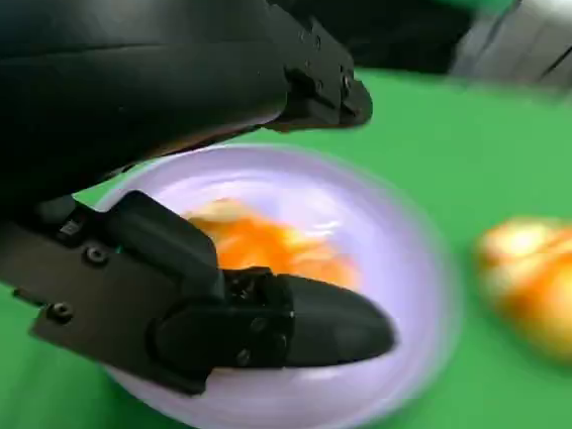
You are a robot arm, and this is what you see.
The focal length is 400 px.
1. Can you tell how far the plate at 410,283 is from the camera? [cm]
Approx. 22.4 centimeters
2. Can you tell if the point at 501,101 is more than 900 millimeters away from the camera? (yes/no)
No
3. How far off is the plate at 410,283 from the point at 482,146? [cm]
Approx. 22.2 centimeters
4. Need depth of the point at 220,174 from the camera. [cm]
Approx. 27.5 centimeters
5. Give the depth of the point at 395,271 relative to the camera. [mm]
Approx. 233 millimeters
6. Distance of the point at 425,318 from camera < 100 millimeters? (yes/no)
No
